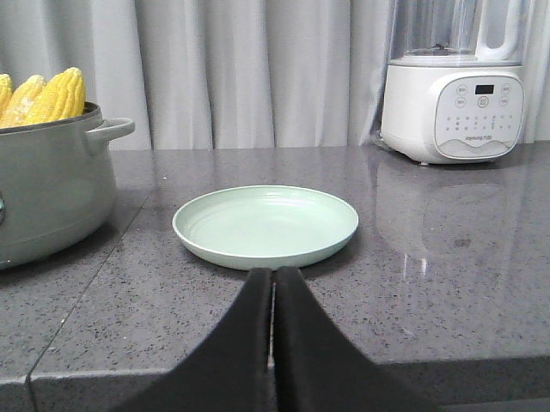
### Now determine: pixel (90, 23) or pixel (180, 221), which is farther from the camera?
pixel (90, 23)

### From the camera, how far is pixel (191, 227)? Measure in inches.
18.5

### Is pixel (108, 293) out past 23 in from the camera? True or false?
False

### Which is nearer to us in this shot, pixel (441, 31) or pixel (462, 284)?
pixel (462, 284)

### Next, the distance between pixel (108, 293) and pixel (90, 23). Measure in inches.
24.6

